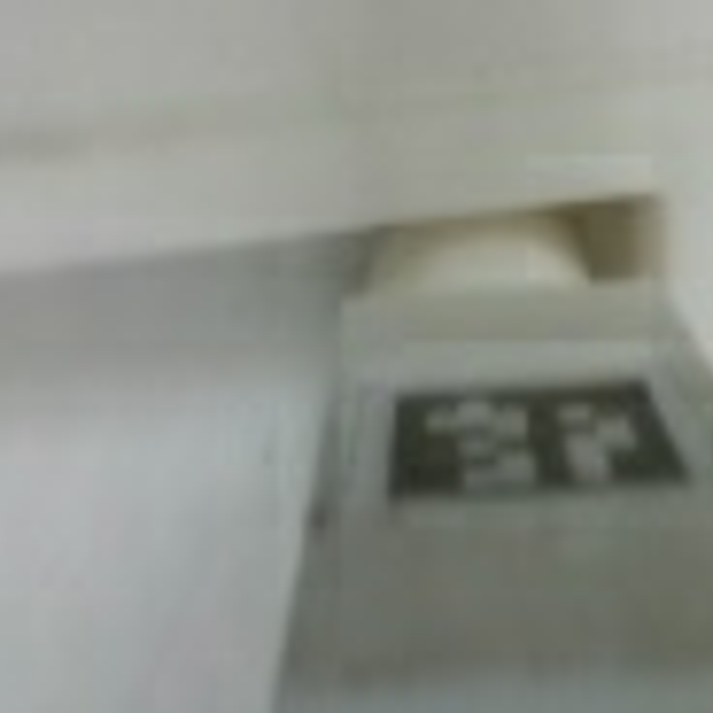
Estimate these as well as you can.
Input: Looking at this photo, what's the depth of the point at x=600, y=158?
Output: 12.3 cm
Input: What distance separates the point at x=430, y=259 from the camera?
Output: 13.0 cm
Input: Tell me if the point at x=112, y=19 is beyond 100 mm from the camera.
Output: yep
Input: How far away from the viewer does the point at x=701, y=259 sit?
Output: 12.5 cm
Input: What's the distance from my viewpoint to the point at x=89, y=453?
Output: 15.9 cm
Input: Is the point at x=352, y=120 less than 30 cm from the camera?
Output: yep
